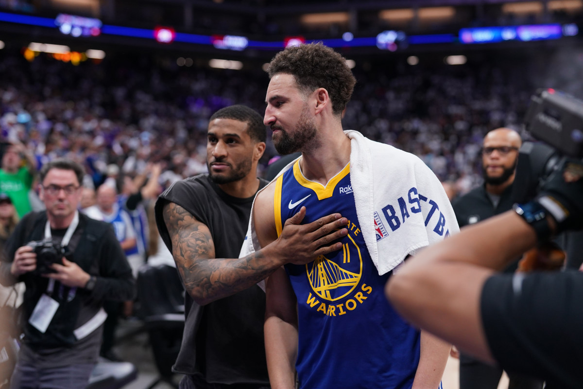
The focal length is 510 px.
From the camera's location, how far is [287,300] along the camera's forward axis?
6.97 ft

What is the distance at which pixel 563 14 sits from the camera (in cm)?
2383

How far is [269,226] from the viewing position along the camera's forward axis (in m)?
2.12

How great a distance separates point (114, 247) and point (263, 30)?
25039mm

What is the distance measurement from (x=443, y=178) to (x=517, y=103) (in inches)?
339

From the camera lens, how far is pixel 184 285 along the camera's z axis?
91.7 inches

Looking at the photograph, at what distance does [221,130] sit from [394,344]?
56.1 inches

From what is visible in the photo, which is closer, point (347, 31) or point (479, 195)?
point (479, 195)

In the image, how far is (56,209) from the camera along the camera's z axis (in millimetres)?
3369

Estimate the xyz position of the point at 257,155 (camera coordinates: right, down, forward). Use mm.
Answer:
(-189, -216, 2791)

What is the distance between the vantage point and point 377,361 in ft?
5.93

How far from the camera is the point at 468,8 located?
26.1 metres

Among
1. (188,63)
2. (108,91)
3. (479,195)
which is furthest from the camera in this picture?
(188,63)

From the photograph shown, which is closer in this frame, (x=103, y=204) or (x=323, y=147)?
(x=323, y=147)

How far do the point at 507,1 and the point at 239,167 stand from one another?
2605 cm

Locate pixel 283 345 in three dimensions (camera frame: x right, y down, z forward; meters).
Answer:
(-0.03, 0.62, 2.07)

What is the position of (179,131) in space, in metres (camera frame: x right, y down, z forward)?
(-4.74, -2.65, 21.31)

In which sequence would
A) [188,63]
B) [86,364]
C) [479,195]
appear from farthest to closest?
[188,63] > [479,195] > [86,364]

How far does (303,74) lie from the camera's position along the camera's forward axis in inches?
81.1

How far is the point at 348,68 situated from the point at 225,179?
0.86 m

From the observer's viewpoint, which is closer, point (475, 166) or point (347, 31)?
point (475, 166)

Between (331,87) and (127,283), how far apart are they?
7.15ft

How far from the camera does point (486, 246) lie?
1.01 m
